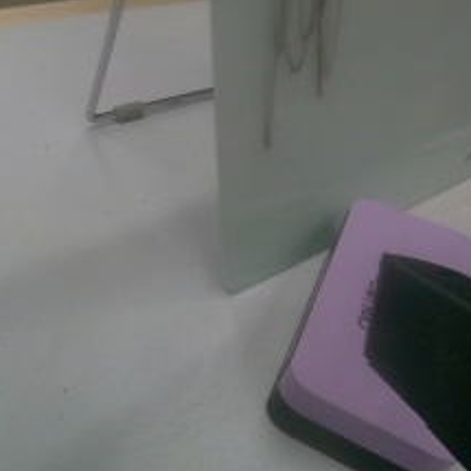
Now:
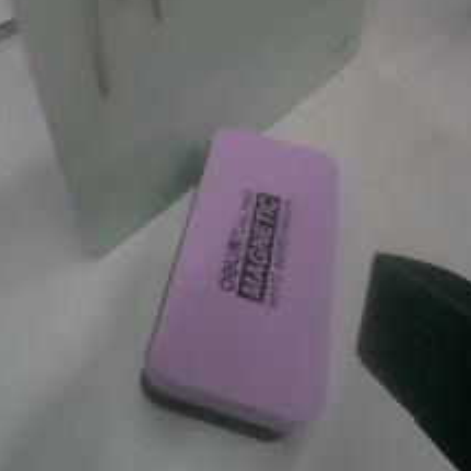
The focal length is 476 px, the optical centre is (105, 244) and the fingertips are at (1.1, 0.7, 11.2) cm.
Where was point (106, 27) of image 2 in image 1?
[278, 92]
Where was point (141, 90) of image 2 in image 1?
[296, 151]
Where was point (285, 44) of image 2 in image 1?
[425, 140]
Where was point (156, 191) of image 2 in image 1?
[292, 245]
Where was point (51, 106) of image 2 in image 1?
[224, 145]
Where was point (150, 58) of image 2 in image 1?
[308, 126]
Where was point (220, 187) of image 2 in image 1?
[358, 246]
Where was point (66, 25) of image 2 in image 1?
[250, 83]
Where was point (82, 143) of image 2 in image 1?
[240, 184]
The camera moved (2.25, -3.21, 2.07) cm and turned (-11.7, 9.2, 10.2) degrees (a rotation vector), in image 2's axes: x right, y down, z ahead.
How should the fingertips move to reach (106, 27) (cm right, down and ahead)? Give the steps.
In image 1: (278, 92)
Lens distortion: small
With the camera's turn undone = (278, 92) rotated by (11.7, -9.2, -10.2) degrees = (168, -39)
Parallax in y = -39 - 27 = -66 px
Pixels from centre = -39 - 244 = -283 px
Depth = (focal length · move down - pixels from centre · move ahead) / parallax = (476 · (-3.21) - (-283) · 2.07) / (-66) = (-1527.96 - (-585.81)) / (-66) = -942.15 / (-66) = 14.3 cm
Right of the camera = (x - centre x) · depth / focal length = (106 - 105) · 14.3 / 476 = 0.0 cm
Down from the camera = (y - centre y) · depth / focal length = (27 - 244) · 14.3 / 476 = -6.5 cm
Offset = (right, down, depth) - fingertips = (0.0, -6.5, 14.3) - (1.1, 0.7, 11.2) = (-1.1, -7.2, 3.1) cm
Between the fingers? no
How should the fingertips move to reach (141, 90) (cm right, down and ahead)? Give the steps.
In image 1: (296, 151)
Lens distortion: small
With the camera's turn undone = (296, 151) rotated by (11.7, -9.2, -10.2) degrees = (194, 25)
Parallax in y = 25 - 90 = -65 px
Pixels from centre = 25 - 244 = -219 px
Depth = (focal length · move down - pixels from centre · move ahead) / parallax = (476 · (-3.21) - (-219) · 2.07) / (-65) = (-1527.96 - (-453.33)) / (-65) = -1074.63 / (-65) = 16.5 cm
Right of the camera = (x - centre x) · depth / focal length = (141 - 105) · 16.5 / 476 = 1.2 cm
Down from the camera = (y - centre y) · depth / focal length = (90 - 244) · 16.5 / 476 = -5.3 cm
Offset = (right, down, depth) - fingertips = (1.2, -5.3, 16.5) - (1.1, 0.7, 11.2) = (0.1, -6.0, 5.3) cm
Between the fingers? no
